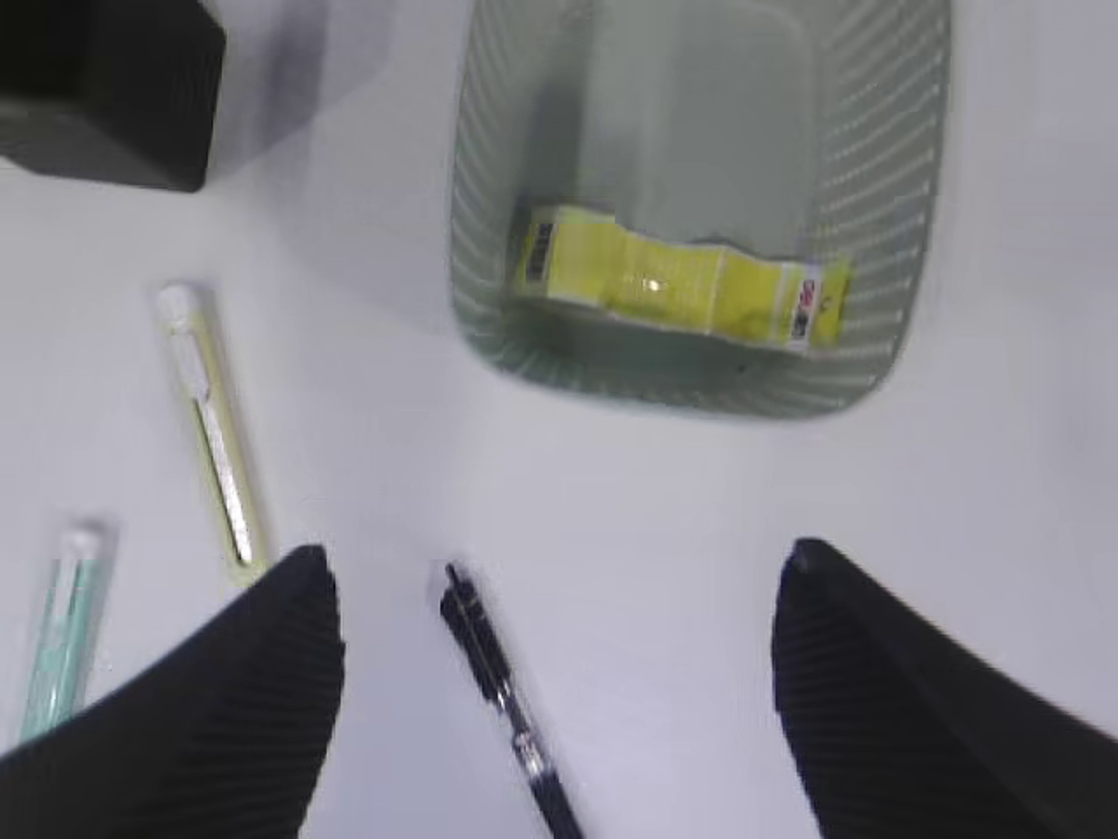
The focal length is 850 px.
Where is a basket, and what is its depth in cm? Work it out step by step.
Pixel: (874, 210)
Endpoints: (449, 209), (931, 209)
Apparent size = 931 − 449 = 482 px
Actual size ≈ 20.3 cm
Depth = focal length × actual size / apparent size = 850 × 20.3 / 482 = 35.8 cm
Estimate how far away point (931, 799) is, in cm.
7.6
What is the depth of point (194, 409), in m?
0.346
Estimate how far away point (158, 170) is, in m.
0.325
